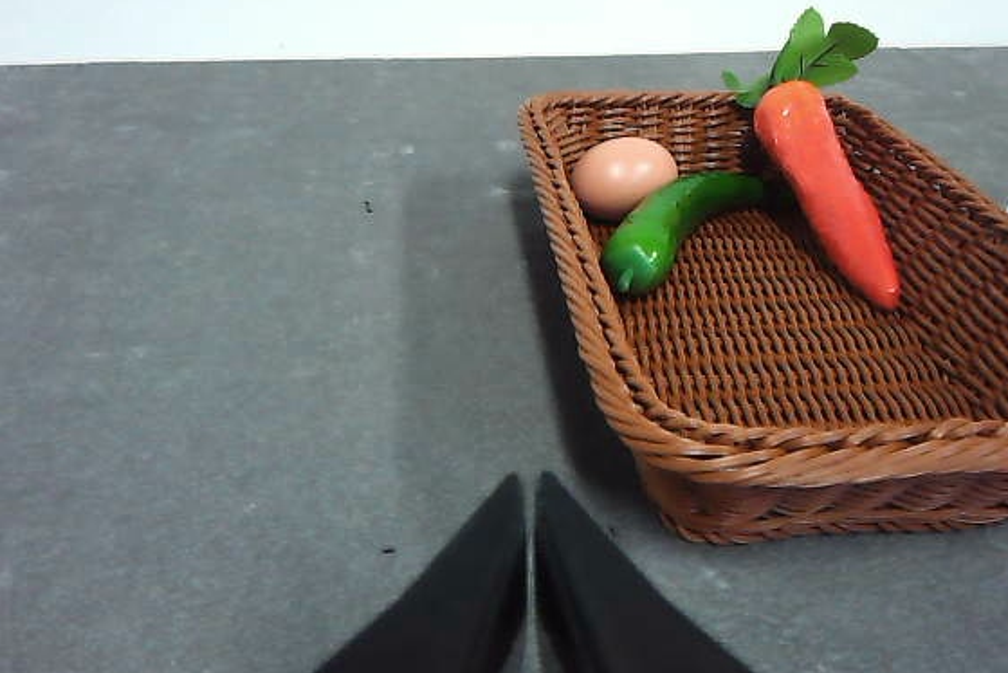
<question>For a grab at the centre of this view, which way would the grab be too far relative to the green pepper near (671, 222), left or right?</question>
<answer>left</answer>
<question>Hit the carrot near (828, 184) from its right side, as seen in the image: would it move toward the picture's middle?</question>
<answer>yes</answer>
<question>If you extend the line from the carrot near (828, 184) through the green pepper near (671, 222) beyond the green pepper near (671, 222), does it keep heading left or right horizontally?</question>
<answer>left</answer>
